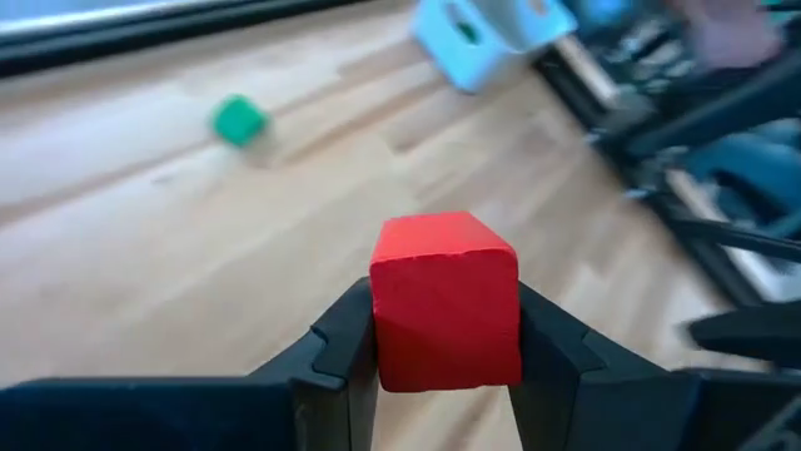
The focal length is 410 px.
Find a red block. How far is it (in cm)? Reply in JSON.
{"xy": [446, 312], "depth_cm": 8.1}
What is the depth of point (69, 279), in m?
0.24
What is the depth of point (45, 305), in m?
0.23
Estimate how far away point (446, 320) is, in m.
0.08
